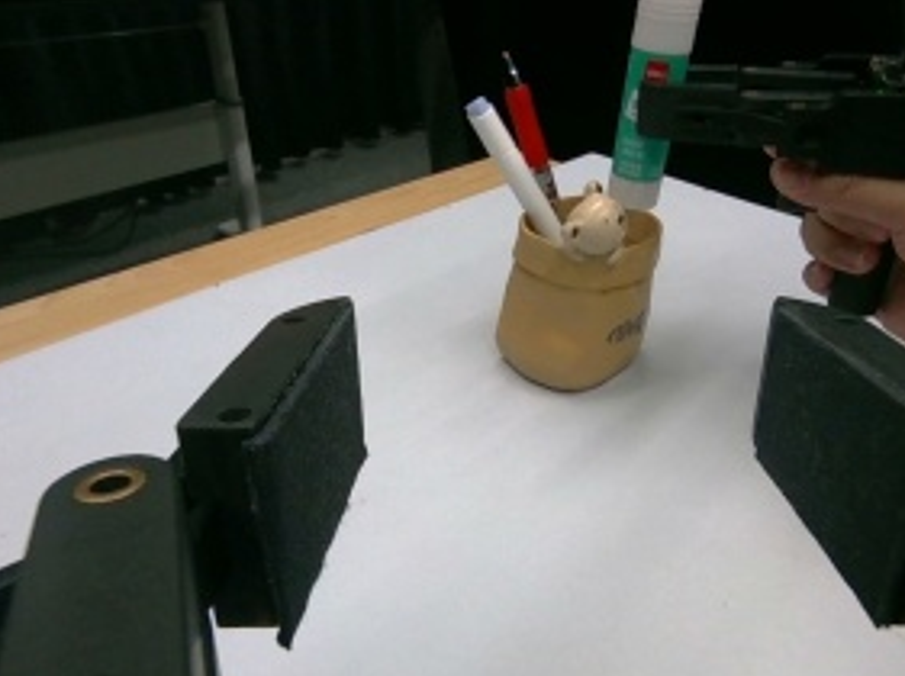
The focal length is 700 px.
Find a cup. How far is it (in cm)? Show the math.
Pixel: (574, 300)
Opposite edges: (506, 280), (648, 309)
Size in the image = √((648 - 506)² + (309 - 280)²) = 145 px
True size ≈ 7.4 cm
Depth = focal length × true size / size in the image = 700 × 7.4 / 145 = 35.7 cm
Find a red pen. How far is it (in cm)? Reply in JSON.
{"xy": [520, 94], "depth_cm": 33.6}
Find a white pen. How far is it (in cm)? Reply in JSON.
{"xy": [484, 120], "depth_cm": 33.9}
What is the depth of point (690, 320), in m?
0.432
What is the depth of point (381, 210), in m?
0.598
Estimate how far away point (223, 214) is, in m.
2.150
